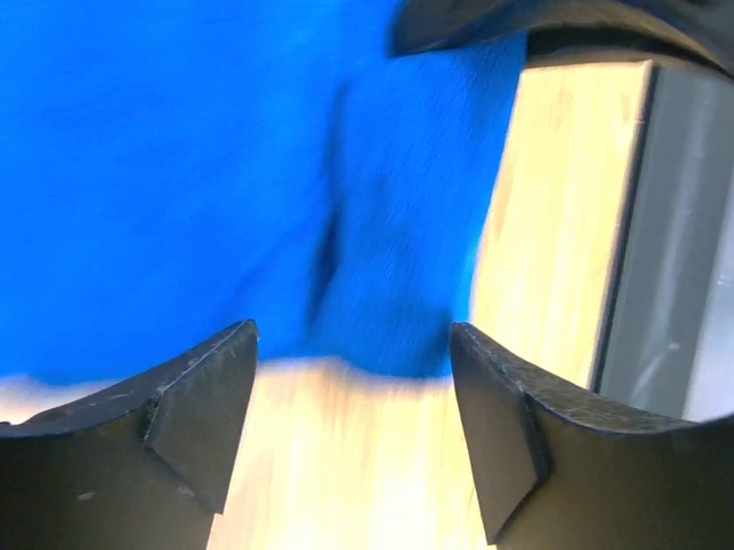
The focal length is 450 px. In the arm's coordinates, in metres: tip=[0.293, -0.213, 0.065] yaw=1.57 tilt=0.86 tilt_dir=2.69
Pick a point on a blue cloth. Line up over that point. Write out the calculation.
Blue cloth: at (218, 163)
Going straight down, the gripper lands at: (310, 307)
Gap right in the image ≈ -0.034 m
Gap up in the image ≈ 0.057 m
Image right, in the arm's axes = (cos(yaw), sin(yaw)) = (cos(1.57), sin(1.57)) = (0.001, 1.000)
Image up, in the arm's axes = (-sin(yaw), cos(yaw)) = (-1.000, 0.001)
Move = gap right * image right + gap up * image up = -0.034 * (0.001, 1.000) + 0.057 * (-1.000, 0.001) = (-0.057, -0.034) m
Target = tip + move = (0.293, -0.213) + (-0.057, -0.034) = (0.236, -0.247) m
Distance to move = sqrt((-0.057)^2 + (-0.034)^2) = 0.066 m
Already lined up (within 0.02 m)? 0.066 >= 0.02, so no
